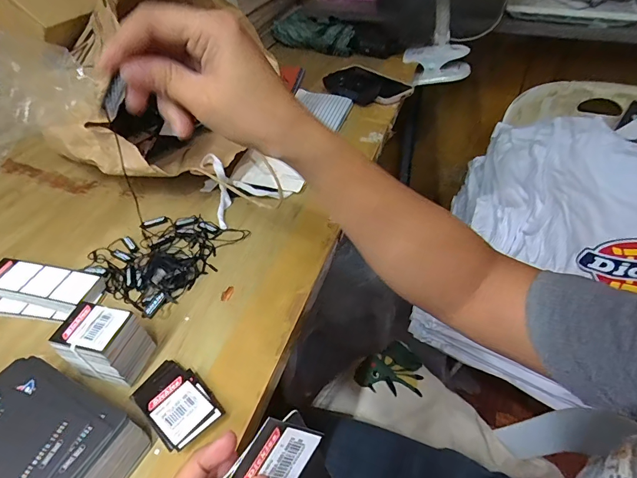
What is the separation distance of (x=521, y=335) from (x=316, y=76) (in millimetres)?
718

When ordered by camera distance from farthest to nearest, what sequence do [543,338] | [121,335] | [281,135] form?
[121,335] > [543,338] > [281,135]

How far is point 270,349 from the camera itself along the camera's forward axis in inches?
13.14

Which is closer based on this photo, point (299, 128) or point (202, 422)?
point (299, 128)

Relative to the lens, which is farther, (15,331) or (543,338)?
(15,331)

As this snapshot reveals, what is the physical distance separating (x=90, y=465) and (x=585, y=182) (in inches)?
33.28

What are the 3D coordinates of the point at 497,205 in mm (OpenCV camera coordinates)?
(311, -58, 664)

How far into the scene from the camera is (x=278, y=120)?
0.213m

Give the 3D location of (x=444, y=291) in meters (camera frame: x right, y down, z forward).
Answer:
(0.099, 0.041, 0.301)

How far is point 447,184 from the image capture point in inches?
49.57

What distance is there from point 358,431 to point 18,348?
15.03 inches

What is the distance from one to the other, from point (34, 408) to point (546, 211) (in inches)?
28.60

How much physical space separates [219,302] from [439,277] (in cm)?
20.7

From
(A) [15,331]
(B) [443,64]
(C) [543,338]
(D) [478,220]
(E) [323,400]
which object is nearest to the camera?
(C) [543,338]

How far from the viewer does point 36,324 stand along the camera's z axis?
13.96 inches

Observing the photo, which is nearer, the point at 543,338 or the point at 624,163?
the point at 543,338

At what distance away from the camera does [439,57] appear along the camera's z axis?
794 millimetres

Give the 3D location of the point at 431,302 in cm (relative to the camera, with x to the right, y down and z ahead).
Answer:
(9.1, 5.1, 30.9)

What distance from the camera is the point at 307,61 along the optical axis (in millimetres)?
848

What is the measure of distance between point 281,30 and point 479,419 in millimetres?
852

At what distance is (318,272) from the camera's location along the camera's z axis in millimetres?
393

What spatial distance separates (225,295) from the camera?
377 mm

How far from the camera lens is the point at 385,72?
802 millimetres
